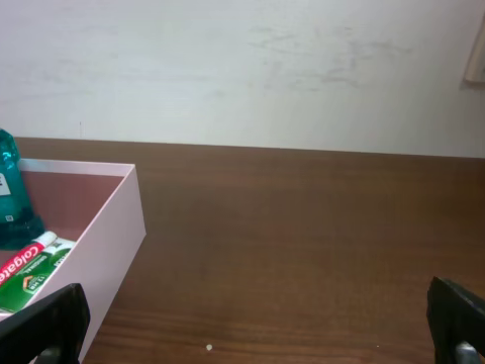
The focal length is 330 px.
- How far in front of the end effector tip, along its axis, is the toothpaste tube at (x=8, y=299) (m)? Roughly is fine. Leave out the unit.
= 0.13
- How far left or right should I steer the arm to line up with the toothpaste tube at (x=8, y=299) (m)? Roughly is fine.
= left by 0.20
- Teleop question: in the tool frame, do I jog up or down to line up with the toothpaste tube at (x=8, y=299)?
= down
